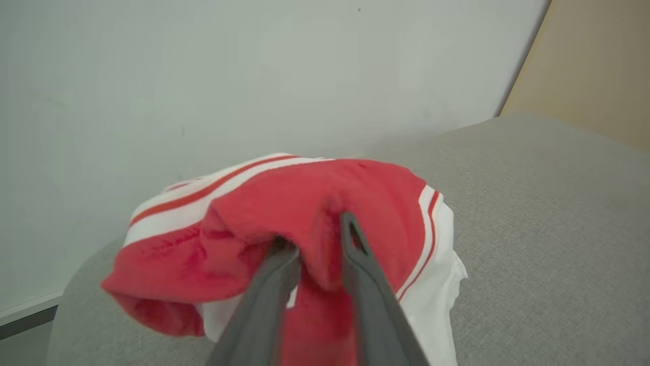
Is it more than 6 centimeters from the camera to the spot at x=574, y=339? Answer yes or no.
Yes
Can you tell how far the spot at x=250, y=99 is from the camera (centimeters)? A rough figure will do.
44
Guess how far the spot at x=570, y=253 is from the lens. Report lengths in centimeters. A rough figure will do.
21
